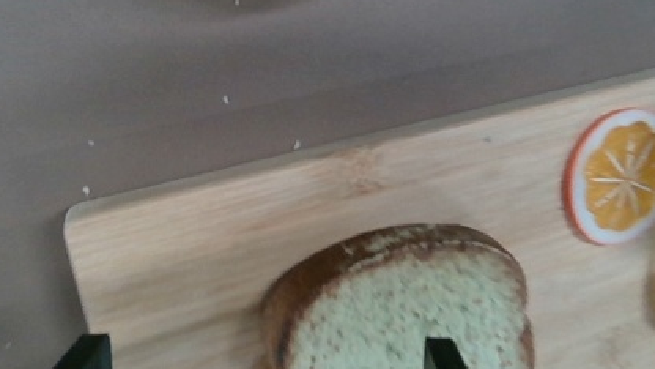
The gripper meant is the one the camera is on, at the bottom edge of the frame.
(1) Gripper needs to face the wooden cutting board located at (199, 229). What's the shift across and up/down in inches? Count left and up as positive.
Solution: (1.0, 1.0)
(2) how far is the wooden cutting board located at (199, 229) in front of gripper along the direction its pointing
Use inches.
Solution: 1.6
